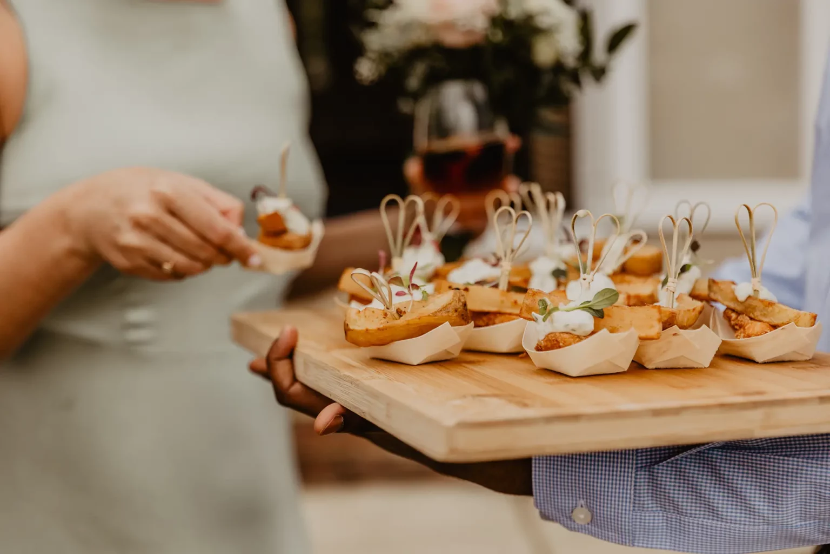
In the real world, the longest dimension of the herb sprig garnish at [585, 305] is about 4.6 centimetres.
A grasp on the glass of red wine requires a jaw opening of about 8.3 centimetres.
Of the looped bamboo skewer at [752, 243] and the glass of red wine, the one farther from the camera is the glass of red wine.
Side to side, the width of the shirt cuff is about 6.0 centimetres.
